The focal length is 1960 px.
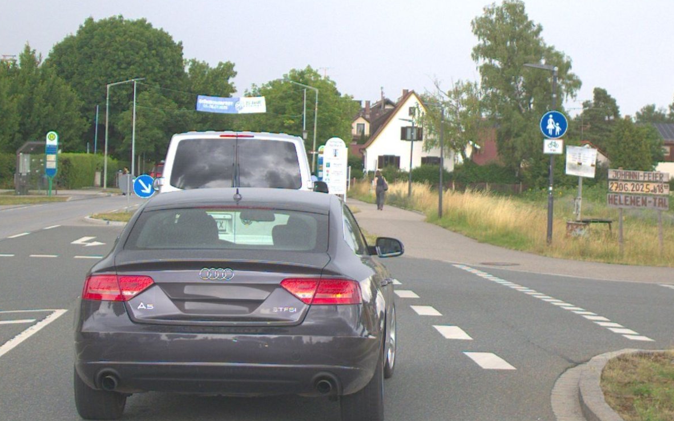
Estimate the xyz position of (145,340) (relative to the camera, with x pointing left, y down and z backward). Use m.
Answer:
(1.03, 0.70, -10.51)

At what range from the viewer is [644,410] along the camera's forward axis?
481 inches

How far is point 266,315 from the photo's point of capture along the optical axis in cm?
1054

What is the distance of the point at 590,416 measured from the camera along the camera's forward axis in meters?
12.5

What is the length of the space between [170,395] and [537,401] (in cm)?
356

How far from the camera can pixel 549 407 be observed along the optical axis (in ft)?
42.2

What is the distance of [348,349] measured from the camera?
10.5 metres

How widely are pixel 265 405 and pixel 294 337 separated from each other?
51 centimetres

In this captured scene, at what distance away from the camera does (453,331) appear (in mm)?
19199

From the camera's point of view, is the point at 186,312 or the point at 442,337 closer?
the point at 186,312

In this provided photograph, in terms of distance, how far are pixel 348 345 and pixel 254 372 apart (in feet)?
1.75

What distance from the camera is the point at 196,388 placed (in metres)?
10.4

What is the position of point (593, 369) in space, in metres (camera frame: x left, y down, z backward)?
(-2.05, 1.27, -15.71)

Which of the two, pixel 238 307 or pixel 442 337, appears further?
pixel 442 337

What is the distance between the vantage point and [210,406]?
35.8 ft

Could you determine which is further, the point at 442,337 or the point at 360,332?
the point at 442,337

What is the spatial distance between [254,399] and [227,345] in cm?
33

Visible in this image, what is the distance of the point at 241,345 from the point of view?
34.0 feet

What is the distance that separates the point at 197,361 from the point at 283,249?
31.8 inches

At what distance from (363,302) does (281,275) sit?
0.47 meters

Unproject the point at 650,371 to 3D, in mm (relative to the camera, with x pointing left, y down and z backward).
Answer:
(-2444, 1248, -15314)
